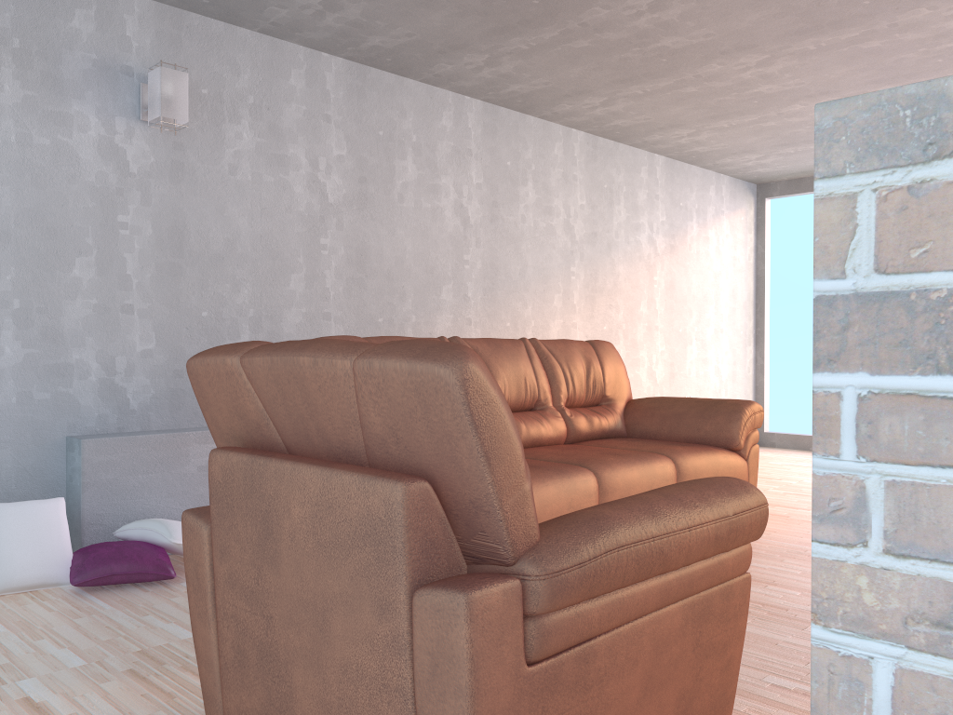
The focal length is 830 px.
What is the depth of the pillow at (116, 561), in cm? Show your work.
Endpoints: (70, 568), (170, 560)
Real size ≈ 39.4 cm
Apparent size = √((170 − 70)² + (568 − 560)²) = 100 px
Distance = focal length × real size / apparent size = 830 × 39.4 / 100 = 327.0 cm
